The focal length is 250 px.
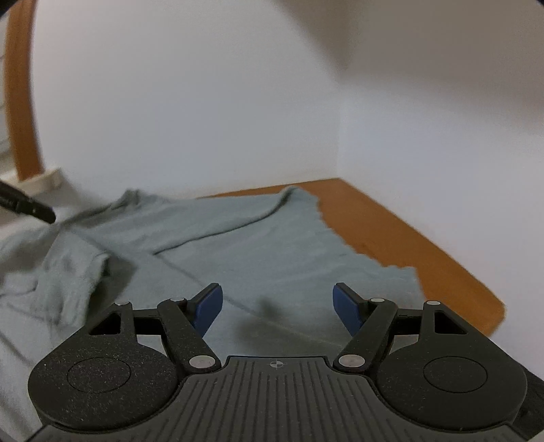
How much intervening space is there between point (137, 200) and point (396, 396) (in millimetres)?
469

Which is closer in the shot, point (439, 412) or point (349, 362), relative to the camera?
point (439, 412)

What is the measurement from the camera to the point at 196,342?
0.065 m

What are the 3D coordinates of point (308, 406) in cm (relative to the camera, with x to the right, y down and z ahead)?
(0.6, 3.7, 4.2)

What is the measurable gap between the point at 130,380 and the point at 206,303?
61 mm

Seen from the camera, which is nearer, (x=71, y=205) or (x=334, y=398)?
(x=334, y=398)

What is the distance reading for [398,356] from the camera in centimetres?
5.6

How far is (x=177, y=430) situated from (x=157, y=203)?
438 mm

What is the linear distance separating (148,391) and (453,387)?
72 millimetres

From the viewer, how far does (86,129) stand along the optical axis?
31.2 centimetres

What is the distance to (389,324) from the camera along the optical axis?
7.3 cm

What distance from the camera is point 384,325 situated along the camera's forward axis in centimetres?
7.3

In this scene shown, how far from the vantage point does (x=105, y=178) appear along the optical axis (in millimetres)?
371

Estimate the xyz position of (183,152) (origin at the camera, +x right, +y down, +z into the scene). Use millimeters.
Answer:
(-169, -134, 402)

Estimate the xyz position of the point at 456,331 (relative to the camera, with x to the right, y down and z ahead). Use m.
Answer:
(0.062, 0.036, 0.066)

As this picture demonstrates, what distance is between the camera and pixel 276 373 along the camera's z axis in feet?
0.175

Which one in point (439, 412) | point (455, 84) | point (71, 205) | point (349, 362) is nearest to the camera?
point (439, 412)

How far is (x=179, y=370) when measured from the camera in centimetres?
5.6

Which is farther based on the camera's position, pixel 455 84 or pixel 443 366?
pixel 455 84

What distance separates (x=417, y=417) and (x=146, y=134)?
18.21 inches

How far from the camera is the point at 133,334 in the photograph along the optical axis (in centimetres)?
6.4

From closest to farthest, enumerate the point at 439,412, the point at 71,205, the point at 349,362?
1. the point at 439,412
2. the point at 349,362
3. the point at 71,205

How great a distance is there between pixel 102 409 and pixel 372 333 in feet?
0.247
